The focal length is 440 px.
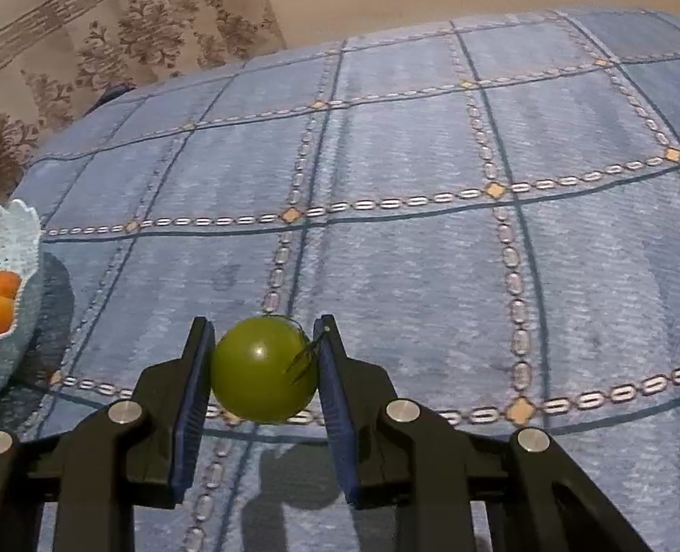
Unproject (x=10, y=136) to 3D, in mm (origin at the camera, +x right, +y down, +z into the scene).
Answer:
(-399, -163, 399)

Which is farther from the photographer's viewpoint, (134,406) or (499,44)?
(499,44)

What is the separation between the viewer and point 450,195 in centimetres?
24.8

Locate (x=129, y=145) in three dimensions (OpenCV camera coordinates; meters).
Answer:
(-0.206, -0.127, 0.380)

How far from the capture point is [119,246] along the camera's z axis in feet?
0.941

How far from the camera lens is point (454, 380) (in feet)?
0.597

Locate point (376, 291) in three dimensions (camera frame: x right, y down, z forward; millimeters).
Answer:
(18, 8, 221)

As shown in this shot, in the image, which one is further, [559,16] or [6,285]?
[559,16]

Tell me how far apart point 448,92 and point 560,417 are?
258mm

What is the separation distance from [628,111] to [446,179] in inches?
5.98

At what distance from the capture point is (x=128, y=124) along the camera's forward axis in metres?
0.421

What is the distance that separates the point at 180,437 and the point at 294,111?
326 millimetres

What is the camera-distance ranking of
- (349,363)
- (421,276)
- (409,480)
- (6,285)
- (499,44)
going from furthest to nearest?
1. (499,44)
2. (6,285)
3. (421,276)
4. (349,363)
5. (409,480)

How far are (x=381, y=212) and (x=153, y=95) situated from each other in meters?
0.377

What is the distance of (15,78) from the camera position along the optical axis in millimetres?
386

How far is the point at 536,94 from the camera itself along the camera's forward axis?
285 mm

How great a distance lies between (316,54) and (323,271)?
0.308 m

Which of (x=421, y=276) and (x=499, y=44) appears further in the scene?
(x=499, y=44)

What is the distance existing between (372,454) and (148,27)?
76.3cm

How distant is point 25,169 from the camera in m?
0.429

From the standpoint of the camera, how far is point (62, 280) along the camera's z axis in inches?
10.93

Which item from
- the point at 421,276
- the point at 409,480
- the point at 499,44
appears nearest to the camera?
the point at 409,480

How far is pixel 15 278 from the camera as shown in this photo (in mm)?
253
